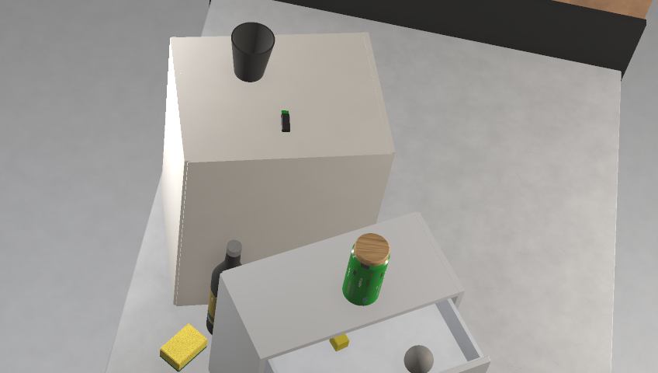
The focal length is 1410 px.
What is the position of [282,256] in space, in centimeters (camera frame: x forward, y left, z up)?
(271.1, 9.0, -13.5)

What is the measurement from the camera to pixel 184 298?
3.022m

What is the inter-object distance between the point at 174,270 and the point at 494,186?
0.834 meters

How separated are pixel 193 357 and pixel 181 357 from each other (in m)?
0.037

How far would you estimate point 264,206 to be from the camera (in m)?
2.790

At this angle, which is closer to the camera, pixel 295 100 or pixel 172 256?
pixel 295 100

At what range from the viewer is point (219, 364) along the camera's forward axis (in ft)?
9.404

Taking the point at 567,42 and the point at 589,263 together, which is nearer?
the point at 589,263

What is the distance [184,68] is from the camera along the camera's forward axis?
9.096 ft

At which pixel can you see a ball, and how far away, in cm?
(418, 359), 265.3 cm

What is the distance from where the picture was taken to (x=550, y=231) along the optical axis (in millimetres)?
3297

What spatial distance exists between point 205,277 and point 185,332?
0.402 feet

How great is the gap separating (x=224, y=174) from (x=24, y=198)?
1.749 meters

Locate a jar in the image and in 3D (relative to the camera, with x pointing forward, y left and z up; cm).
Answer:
(366,269), at (256.1, -6.8, -15.0)

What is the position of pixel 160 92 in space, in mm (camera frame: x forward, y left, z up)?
(4591, 550, 308)

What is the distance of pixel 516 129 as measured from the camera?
136.64 inches

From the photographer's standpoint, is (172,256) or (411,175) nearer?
(172,256)

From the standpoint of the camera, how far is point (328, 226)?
288.3cm

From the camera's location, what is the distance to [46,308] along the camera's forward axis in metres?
4.059
